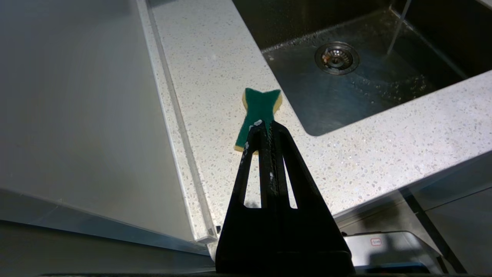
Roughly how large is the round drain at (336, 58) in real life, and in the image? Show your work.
True span: about 11.8 cm
Opposite edges: (315, 58), (359, 58)
Span in the image = 359 - 315 = 44 px
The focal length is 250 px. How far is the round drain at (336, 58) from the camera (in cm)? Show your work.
Depth = focal length * true span / span in the image = 250 * 11.8 / 44 = 67.0 cm
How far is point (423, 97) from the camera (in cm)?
35.0
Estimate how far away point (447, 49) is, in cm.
63.4
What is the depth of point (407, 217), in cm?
111.4
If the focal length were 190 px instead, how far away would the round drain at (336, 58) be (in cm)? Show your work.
Depth = focal length * true span / span in the image = 190 * 11.8 / 44 = 51.0 cm
